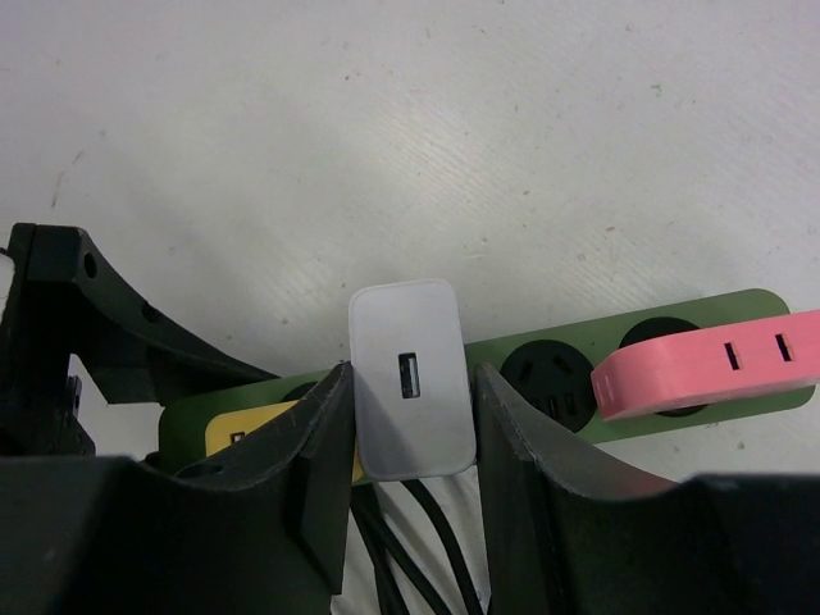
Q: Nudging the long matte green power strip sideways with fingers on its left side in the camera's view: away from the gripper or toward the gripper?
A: toward the gripper
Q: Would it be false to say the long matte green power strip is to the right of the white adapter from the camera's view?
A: yes
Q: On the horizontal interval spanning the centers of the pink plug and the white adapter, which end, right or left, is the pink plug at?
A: right
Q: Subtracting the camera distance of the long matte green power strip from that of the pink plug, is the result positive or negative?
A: negative
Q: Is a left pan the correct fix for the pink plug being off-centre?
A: no
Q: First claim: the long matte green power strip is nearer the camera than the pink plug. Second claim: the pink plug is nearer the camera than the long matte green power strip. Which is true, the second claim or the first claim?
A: the second claim
